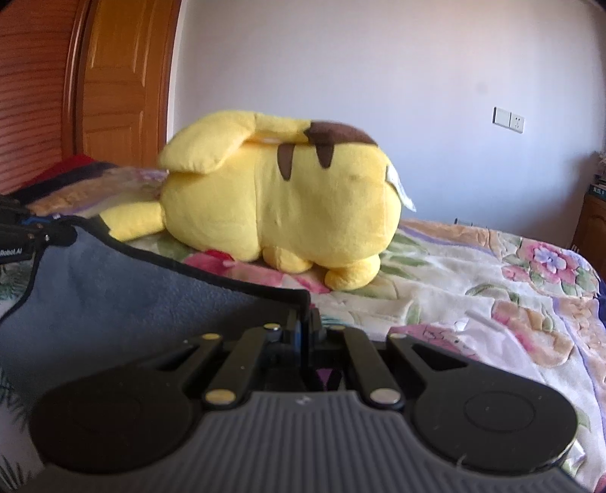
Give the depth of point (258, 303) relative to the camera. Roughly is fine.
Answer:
Roughly 6 in.
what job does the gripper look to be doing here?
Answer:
handling a dark grey cloth, maybe folding it
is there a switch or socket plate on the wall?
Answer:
yes, on the right
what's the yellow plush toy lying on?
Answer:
floral bedding
